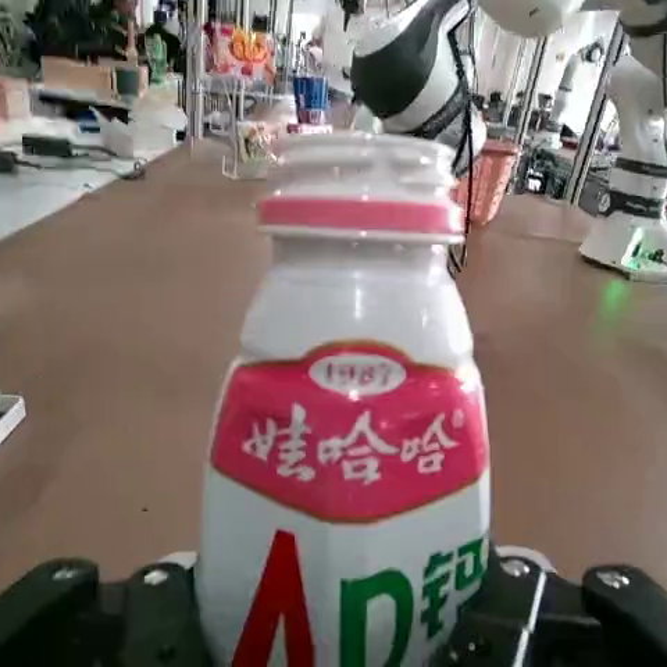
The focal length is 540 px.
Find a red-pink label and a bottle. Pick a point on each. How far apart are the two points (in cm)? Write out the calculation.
Red-pink label: pixel (352, 434), depth ≈ 8.5 cm
Bottle: pixel (342, 548), depth ≈ 8.5 cm
Offset across the image ≈ 1.8 cm
Depth offset = 8.5 − 8.5 = 0.0 cm
Distance = √(offset across the image² + depth offset²) = √(1.8² + 0.0²) = 1.8 cm
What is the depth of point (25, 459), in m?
0.35
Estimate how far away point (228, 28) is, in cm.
115.7
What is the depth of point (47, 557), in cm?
29.1
